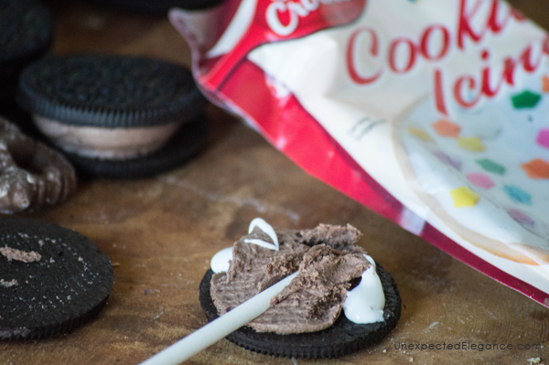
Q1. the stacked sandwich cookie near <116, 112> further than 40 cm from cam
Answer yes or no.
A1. No.

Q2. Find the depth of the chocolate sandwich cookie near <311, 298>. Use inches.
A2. Around 6.9 in.

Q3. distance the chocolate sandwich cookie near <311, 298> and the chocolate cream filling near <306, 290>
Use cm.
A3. Around 0.3 cm.

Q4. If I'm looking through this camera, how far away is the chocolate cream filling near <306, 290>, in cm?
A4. Around 17.8 cm.

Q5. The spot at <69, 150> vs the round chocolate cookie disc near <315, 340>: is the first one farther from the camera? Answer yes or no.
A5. Yes.

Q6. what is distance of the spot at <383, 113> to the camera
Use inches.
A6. Around 9.0 in.

